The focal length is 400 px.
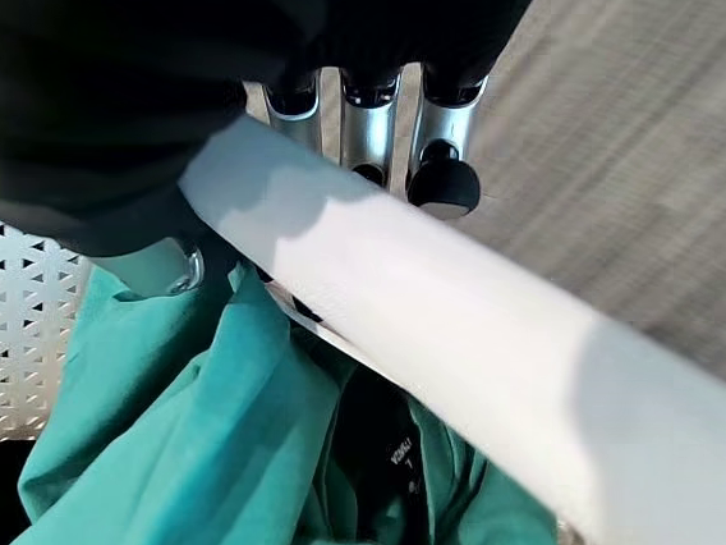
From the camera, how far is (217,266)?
3.57 inches

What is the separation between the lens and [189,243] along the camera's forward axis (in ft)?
0.265

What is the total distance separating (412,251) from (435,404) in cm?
2.5

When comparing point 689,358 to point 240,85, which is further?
point 689,358

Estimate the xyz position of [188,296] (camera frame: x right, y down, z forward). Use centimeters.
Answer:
(-4.6, 0.6, 10.4)

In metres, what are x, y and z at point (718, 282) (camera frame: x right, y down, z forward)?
(0.497, 0.014, 0.610)

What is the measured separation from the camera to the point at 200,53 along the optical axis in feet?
0.162

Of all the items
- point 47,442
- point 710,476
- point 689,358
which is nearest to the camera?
point 710,476

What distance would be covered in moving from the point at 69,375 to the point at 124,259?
6.1 cm

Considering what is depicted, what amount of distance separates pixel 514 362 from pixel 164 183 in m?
0.060

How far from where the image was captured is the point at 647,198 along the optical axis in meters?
0.672

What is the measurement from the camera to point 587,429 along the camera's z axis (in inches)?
2.17

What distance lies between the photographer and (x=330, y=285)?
67mm

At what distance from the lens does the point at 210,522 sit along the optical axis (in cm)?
8.7

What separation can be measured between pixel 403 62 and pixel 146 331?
93 millimetres

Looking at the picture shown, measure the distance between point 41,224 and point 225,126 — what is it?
33mm

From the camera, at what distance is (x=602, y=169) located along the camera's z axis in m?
0.714

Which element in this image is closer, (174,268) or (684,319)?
(174,268)

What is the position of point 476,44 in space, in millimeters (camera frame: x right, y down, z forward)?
(21, -42, 78)

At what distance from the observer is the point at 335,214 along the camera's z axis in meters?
0.068

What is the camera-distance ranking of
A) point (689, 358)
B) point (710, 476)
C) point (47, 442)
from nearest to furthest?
point (710, 476), point (47, 442), point (689, 358)

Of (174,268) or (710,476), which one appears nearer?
(710,476)

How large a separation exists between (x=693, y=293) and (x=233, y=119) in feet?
2.455
